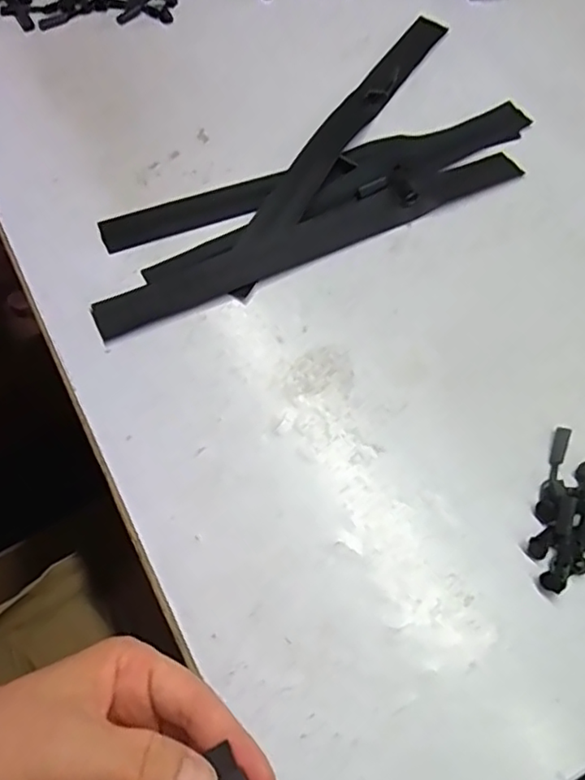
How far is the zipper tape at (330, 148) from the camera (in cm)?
48.7
